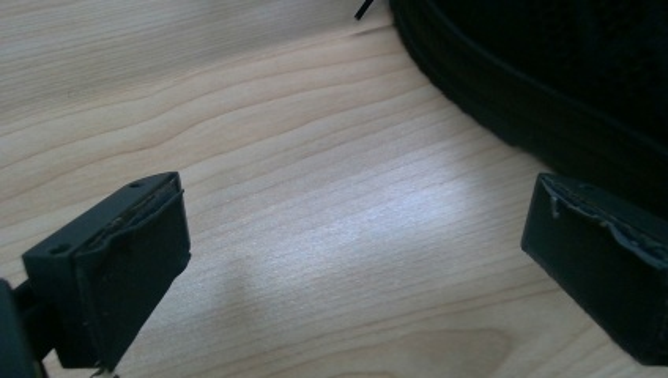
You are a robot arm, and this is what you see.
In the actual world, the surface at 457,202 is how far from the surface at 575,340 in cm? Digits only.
5.7
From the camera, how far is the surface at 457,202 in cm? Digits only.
12.9
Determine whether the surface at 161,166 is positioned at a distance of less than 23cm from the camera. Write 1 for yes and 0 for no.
1
